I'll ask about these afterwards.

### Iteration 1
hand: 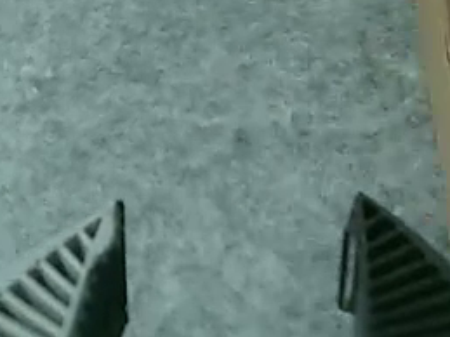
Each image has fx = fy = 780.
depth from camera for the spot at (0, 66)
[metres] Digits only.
0.310

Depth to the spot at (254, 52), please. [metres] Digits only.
0.294


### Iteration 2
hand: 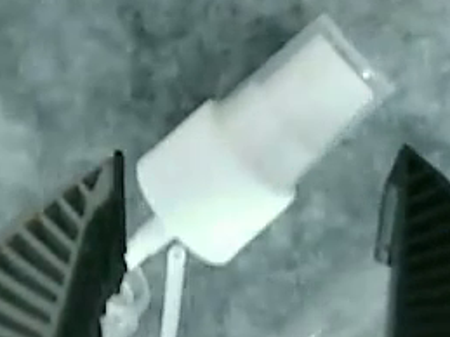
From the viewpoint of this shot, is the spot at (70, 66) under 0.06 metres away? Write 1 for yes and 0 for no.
0


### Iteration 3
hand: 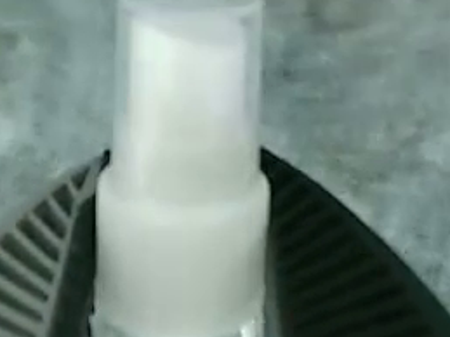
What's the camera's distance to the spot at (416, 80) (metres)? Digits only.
0.144


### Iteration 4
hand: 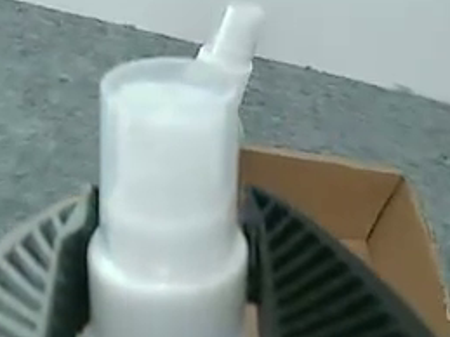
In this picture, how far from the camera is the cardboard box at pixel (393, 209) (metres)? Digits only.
0.412

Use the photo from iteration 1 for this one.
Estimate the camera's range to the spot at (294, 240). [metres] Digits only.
0.257

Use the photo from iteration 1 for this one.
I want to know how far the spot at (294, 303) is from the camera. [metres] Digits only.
0.247

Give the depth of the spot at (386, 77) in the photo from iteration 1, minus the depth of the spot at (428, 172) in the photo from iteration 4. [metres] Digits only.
-0.219

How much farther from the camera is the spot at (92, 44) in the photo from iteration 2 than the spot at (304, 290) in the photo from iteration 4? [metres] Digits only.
0.039

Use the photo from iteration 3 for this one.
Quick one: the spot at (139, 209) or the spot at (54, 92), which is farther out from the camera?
spot at (54, 92)

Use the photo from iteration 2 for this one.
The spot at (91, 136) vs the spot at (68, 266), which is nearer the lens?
spot at (68, 266)

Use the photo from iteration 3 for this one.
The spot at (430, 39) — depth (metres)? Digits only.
0.141

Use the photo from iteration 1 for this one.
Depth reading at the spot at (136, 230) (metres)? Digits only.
0.267

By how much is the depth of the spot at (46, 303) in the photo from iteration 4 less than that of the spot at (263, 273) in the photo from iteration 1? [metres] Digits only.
0.152

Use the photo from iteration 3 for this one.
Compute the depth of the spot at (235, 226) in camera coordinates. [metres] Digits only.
0.113

